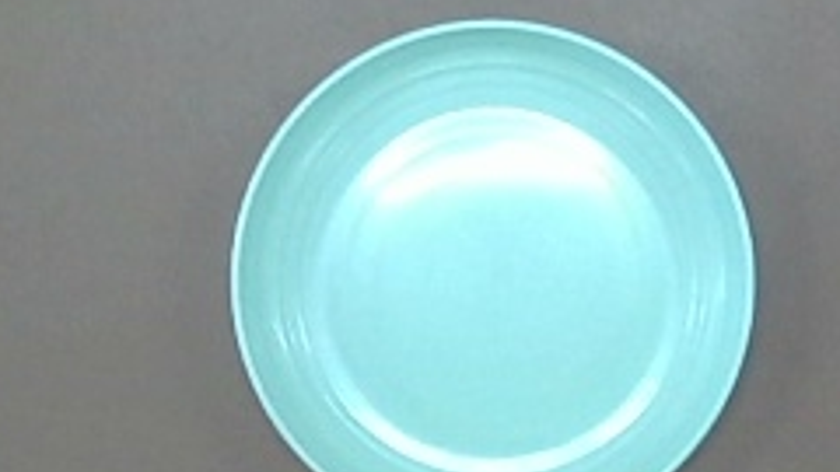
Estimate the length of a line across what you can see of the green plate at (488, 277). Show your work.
Real size ≈ 19.6 cm
Edge pixels: (232, 283), (754, 283)
Size in the image = 754 - 232 = 522 px
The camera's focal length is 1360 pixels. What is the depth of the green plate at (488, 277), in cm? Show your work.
Depth = focal length * real size / size in the image = 1360 * 19.6 / 522 = 51.1 cm
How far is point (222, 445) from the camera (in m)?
0.543
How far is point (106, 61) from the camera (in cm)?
52.7
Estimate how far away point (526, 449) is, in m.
0.536
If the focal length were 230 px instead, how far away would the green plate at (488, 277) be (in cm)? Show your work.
Depth = focal length * real size / size in the image = 230 * 19.6 / 522 = 8.6 cm
